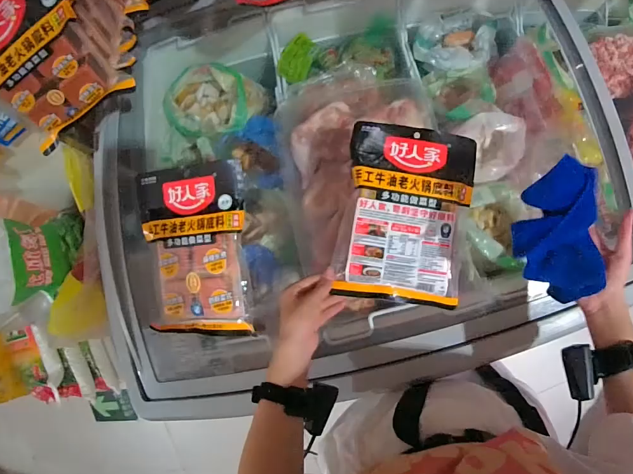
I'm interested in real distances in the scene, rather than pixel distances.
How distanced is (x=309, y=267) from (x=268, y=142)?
254 mm

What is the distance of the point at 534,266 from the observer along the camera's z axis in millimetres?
376

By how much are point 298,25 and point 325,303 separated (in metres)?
0.579

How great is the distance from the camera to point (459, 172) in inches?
20.69

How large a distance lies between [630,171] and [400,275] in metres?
0.436

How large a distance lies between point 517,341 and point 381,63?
2.108ft

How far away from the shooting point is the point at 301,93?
28.66 inches

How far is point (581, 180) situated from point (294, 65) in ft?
2.201

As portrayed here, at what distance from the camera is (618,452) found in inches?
8.85

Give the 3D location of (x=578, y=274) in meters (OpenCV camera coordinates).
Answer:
(0.284, 0.048, 0.360)

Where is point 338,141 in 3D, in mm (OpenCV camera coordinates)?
(38, -174, 705)

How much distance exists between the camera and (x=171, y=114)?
77.8 cm

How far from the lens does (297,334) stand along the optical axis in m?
0.476

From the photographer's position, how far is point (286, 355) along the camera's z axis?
460mm

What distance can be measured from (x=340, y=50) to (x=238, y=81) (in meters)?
0.252

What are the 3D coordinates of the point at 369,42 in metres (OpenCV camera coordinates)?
(0.103, -0.438, 0.802)

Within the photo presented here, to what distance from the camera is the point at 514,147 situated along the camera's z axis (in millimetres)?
683

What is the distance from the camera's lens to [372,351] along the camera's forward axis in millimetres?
556
